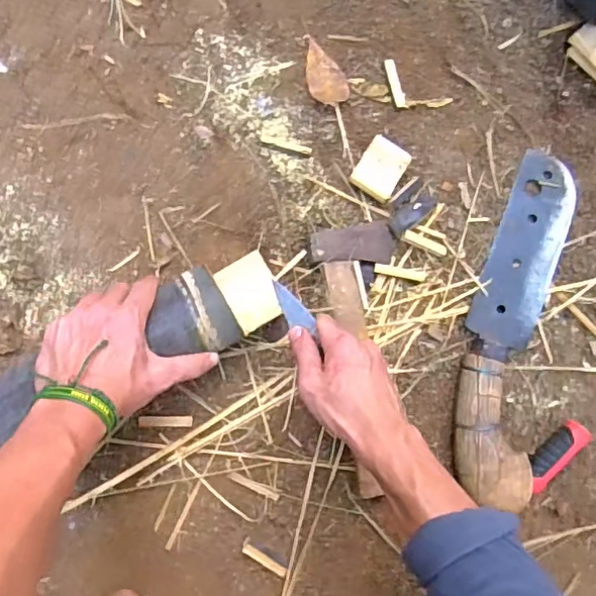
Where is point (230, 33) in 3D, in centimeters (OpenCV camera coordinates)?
(-7.0, -27.6, 59.0)

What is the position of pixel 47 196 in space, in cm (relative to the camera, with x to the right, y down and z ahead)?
(-24.7, -10.0, 55.6)

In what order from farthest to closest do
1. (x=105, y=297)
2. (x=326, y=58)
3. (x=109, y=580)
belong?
(x=326, y=58) → (x=109, y=580) → (x=105, y=297)

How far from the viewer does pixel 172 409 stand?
564mm

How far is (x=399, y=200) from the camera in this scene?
596 millimetres

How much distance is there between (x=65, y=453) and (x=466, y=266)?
0.427m

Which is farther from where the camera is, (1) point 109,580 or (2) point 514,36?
(2) point 514,36

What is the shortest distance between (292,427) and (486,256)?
27.5 centimetres

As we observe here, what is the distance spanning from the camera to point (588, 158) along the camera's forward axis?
0.630 meters

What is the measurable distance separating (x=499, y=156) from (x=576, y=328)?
0.205m

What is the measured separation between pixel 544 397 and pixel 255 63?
1.538ft

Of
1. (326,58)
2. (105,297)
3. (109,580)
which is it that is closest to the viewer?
(105,297)

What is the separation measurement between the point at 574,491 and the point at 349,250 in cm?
34.7

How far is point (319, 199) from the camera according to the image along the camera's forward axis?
23.36 inches

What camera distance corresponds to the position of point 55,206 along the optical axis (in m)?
0.558

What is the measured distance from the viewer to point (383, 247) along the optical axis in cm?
59.8

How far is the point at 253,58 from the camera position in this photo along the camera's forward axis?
0.594m

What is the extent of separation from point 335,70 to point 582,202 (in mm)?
308

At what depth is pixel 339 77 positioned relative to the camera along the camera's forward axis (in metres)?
0.604

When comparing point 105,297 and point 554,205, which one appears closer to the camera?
point 105,297

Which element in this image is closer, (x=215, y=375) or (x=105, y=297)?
(x=105, y=297)

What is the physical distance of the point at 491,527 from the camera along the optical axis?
1.290 feet

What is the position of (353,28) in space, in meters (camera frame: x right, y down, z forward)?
(0.060, -0.293, 0.614)
